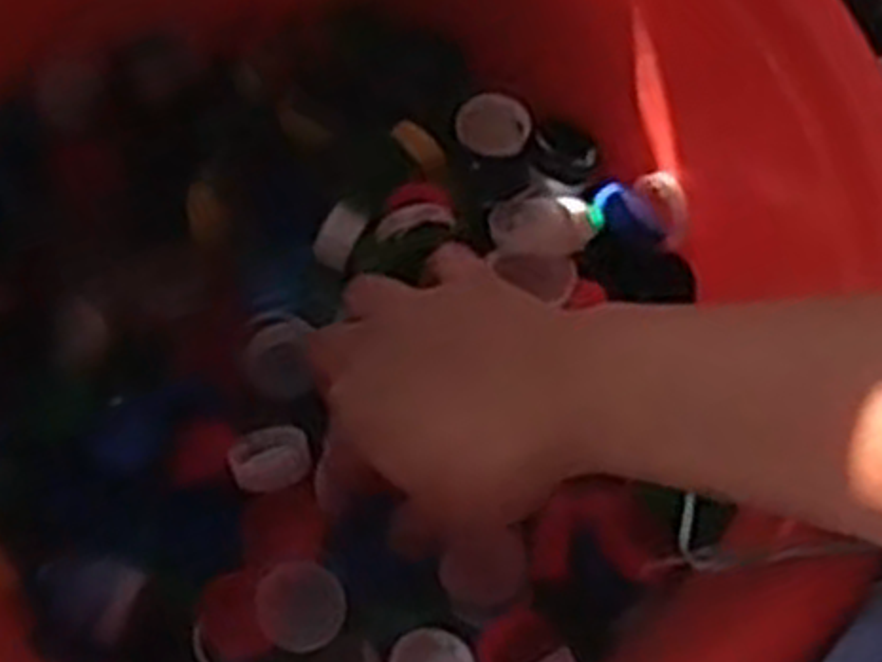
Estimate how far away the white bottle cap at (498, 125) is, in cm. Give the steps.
Edges: (453, 125), (532, 125)
Real size ≈ 3.3 cm
Size in the image = 532 - 453 = 79 px
Focal length ≈ 1480 px
Distance from the camera = focal length * real size / size in the image = 1480 * 3.3 / 79 = 61.8 cm
